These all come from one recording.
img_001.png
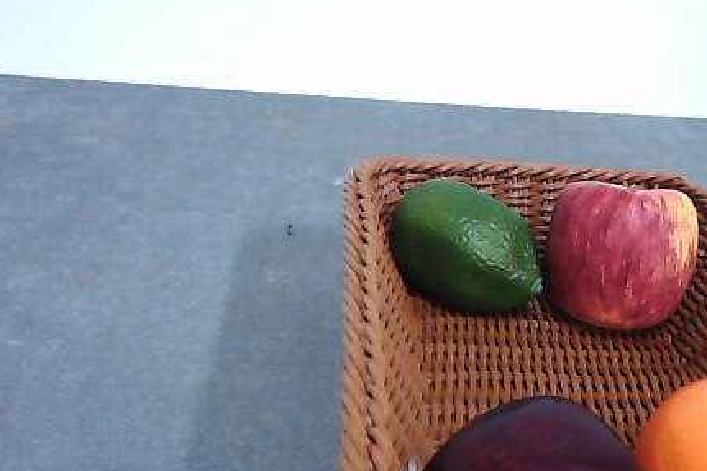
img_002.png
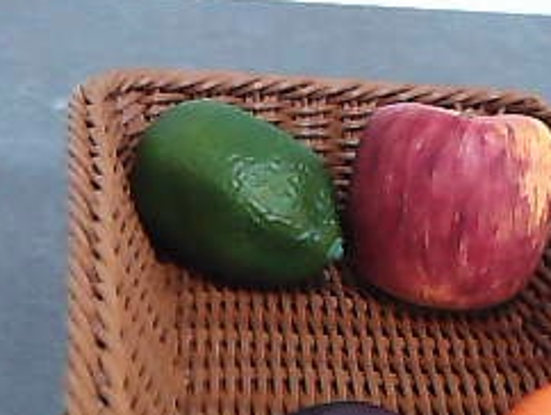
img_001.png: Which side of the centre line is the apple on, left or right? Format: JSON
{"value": "right"}
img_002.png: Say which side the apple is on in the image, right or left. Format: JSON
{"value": "right"}
